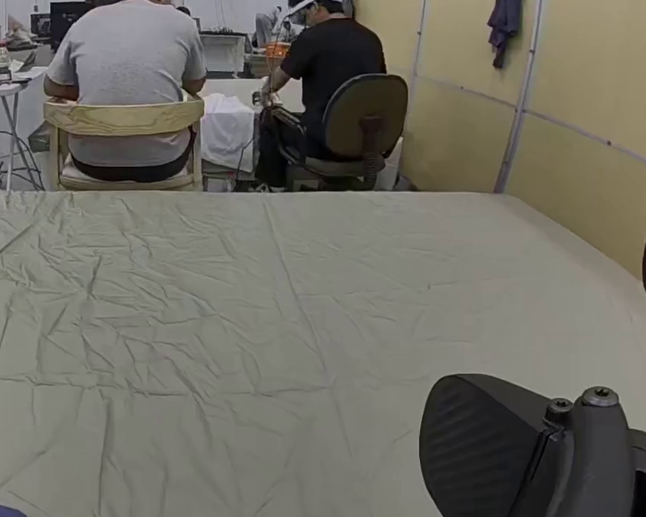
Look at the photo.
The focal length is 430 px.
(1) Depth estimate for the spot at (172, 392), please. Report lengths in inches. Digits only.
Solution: 22.8
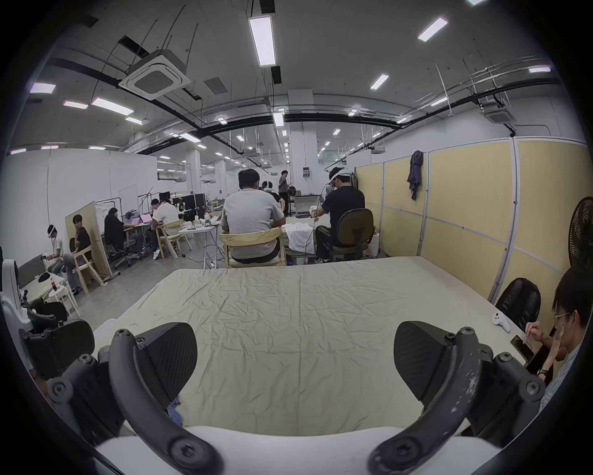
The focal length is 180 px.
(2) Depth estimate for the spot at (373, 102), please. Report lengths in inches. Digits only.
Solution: 218.5
